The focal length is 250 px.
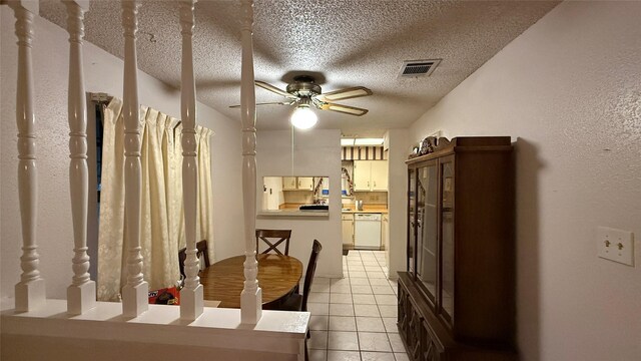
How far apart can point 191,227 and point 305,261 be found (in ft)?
11.5

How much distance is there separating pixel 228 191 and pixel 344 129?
6.54 ft

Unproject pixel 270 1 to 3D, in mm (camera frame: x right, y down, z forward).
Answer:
(-232, -836, 1157)

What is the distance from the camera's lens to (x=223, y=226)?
3170mm

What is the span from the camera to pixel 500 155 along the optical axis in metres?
1.47

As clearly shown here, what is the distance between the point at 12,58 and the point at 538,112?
2512 millimetres

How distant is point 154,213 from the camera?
1.84 m

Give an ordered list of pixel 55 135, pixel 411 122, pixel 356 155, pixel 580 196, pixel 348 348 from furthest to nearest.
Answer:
pixel 356 155 → pixel 411 122 → pixel 348 348 → pixel 55 135 → pixel 580 196

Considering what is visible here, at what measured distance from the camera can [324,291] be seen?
3541 millimetres

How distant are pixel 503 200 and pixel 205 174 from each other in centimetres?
257

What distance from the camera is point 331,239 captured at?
4062 mm

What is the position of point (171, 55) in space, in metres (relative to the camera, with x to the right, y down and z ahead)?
(-0.99, -0.83, 1.65)

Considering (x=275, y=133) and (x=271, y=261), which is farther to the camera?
(x=275, y=133)

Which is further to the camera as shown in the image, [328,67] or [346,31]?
[328,67]

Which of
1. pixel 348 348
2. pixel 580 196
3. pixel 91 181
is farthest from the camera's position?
pixel 348 348

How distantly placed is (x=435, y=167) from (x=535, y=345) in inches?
44.4

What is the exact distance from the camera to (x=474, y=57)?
1688 mm

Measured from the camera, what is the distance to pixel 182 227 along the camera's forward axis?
2201 millimetres

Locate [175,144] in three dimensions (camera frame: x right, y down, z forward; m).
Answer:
(-1.24, -0.31, 2.13)

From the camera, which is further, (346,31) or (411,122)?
(411,122)

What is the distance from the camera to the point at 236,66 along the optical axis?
1790 mm

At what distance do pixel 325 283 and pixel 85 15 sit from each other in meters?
3.75

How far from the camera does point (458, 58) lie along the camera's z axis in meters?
1.70
